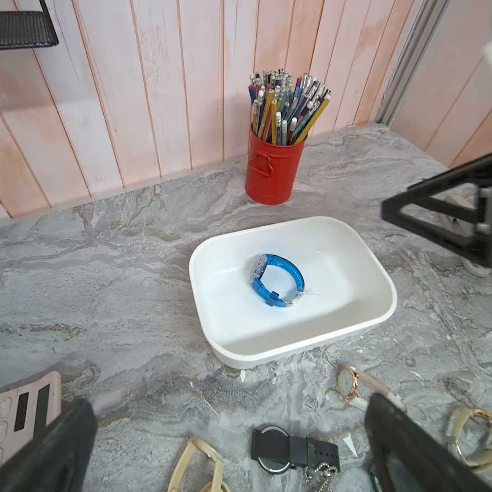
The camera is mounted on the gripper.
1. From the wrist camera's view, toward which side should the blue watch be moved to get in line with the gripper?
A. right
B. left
B. left
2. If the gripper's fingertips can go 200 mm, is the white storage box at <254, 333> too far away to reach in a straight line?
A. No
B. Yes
B. Yes
